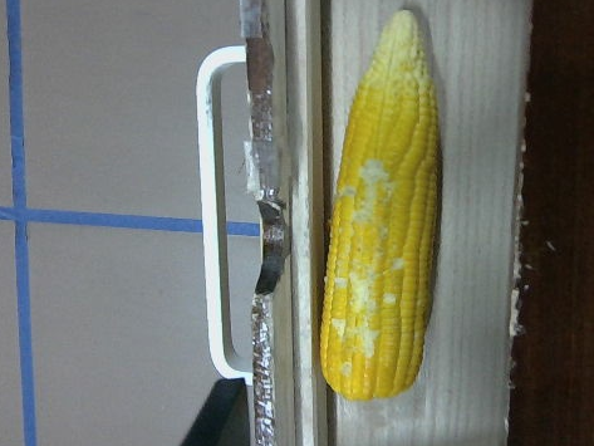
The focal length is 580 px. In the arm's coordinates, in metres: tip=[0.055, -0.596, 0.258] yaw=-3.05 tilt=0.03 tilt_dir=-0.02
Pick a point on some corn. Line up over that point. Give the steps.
Corn: pixel (386, 201)
Spot straight below the gripper: (411, 271)
Offset right in the picture ≈ -0.012 m
Offset up in the picture ≈ 0.034 m
Picture right, in the arm's axes = (cos(yaw), sin(yaw)) = (cos(-3.05), sin(-3.05)) = (-0.996, -0.091)
Picture up, in the arm's axes = (-sin(yaw), cos(yaw)) = (0.091, -0.996)
Move = offset right × picture right + offset up × picture up = -0.012 × (-0.996, -0.091) + 0.034 × (0.091, -0.996) = (0.015, -0.033) m
Goal = tip + move = (0.055, -0.596) + (0.015, -0.033) = (0.070, -0.629) m
Length of the move = √(0.015² + (-0.033)²) = 0.036 m
Lined up already (within 0.02 m)? 0.036 ≥ 0.02, so no
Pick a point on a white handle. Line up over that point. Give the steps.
White handle: pixel (226, 57)
Spot straight below the gripper: (411, 271)
Offset right in the picture ≈ -0.087 m
Offset up in the picture ≈ 0.102 m
Picture right, in the arm's axes = (cos(yaw), sin(yaw)) = (cos(-3.05), sin(-3.05)) = (-0.996, -0.091)
Picture up, in the arm's axes = (-sin(yaw), cos(yaw)) = (0.091, -0.996)
Move = offset right × picture right + offset up × picture up = -0.087 × (-0.996, -0.091) + 0.102 × (0.091, -0.996) = (0.096, -0.094) m
Goal = tip + move = (0.055, -0.596) + (0.096, -0.094) = (0.151, -0.690) m
Length of the move = √(0.096² + (-0.094)²) = 0.134 m
Lined up already (within 0.02 m)? 0.134 ≥ 0.02, so no
